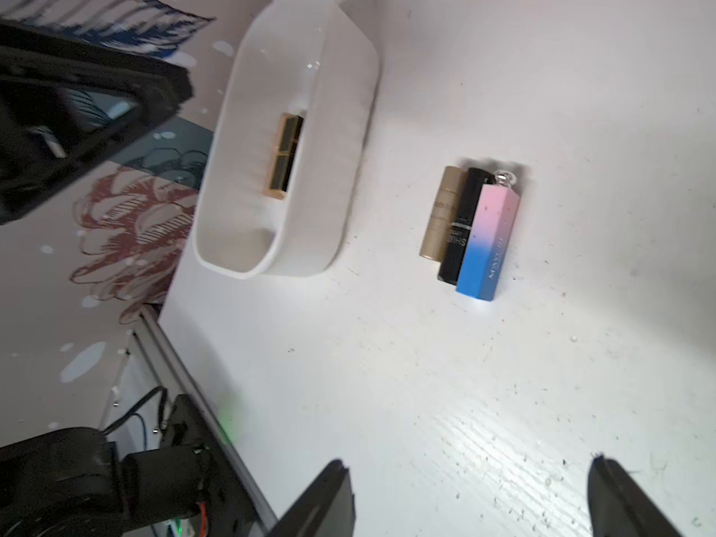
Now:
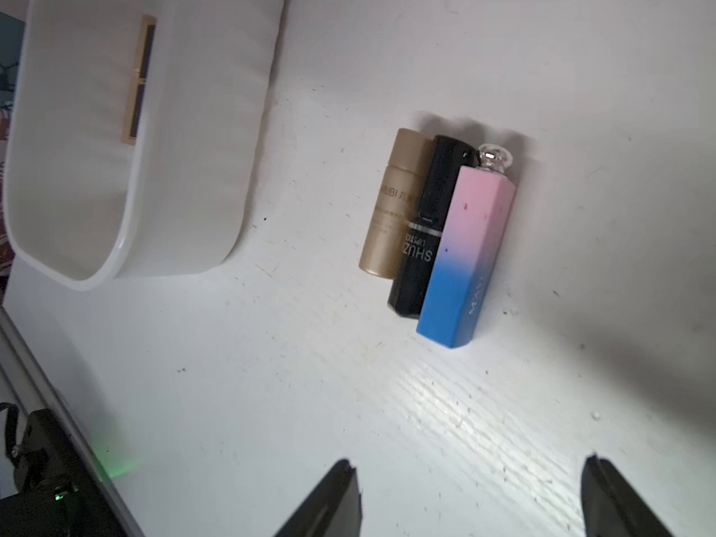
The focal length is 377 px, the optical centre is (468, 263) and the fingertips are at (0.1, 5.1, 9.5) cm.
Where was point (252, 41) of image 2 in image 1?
[352, 121]
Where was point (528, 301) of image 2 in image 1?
[529, 269]
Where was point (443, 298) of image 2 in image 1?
[472, 267]
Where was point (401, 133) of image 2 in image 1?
[447, 169]
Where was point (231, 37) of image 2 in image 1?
[340, 117]
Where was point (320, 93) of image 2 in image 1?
[396, 151]
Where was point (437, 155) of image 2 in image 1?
[469, 180]
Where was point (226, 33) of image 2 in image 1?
[336, 115]
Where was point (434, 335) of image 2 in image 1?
[466, 292]
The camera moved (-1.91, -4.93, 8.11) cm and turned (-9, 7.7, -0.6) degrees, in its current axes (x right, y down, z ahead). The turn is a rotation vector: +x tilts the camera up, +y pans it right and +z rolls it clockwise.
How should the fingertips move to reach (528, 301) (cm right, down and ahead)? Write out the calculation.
Same point in image 1: (529, 269)
Lens distortion: small
With the camera's turn undone = (529, 269) rotated by (9, -7.7, 0.6) degrees = (478, 210)
Parallax in y = 210 - 301 = -91 px
Pixels from centre = 210 - 263 = -53 px
Depth = (focal length × move down - pixels from centre × move ahead) / parallax = (377 × (-4.93) - (-53) × 8.11) / (-91) = (-1858.61 - (-429.83)) / (-91) = -1428.78 / (-91) = 15.7 cm
Right of the camera = (x - centre x) × depth / focal length = (528 - 468) × 15.7 / 377 = 2.5 cm
Down from the camera = (y - centre y) × depth / focal length = (301 - 263) × 15.7 / 377 = 1.6 cm
Offset = (right, down, depth) - fingertips = (2.5, 1.6, 15.7) - (0.1, 5.1, 9.5) = (2.4, -3.5, 6.2) cm
Would the fingertips close on that exact spot? no
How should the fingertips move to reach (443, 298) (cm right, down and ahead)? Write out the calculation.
Same point in image 1: (472, 267)
Lens distortion: small
With the camera's turn undone = (472, 267) rotated by (9, -7.7, 0.6) degrees = (421, 207)
Parallax in y = 207 - 298 = -91 px
Pixels from centre = 207 - 263 = -56 px
Depth = (focal length × move down - pixels from centre × move ahead) / parallax = (377 × (-4.93) - (-56) × 8.11) / (-91) = (-1858.61 - (-454.16)) / (-91) = -1404.45 / (-91) = 15.4 cm
Right of the camera = (x - centre x) × depth / focal length = (443 - 468) × 15.4 / 377 = -1.0 cm
Down from the camera = (y - centre y) × depth / focal length = (298 - 263) × 15.4 / 377 = 1.4 cm
Offset = (right, down, depth) - fingertips = (-1.0, 1.4, 15.4) - (0.1, 5.1, 9.5) = (-1.1, -3.7, 5.9) cm
Would the fingertips close on that exact spot? no
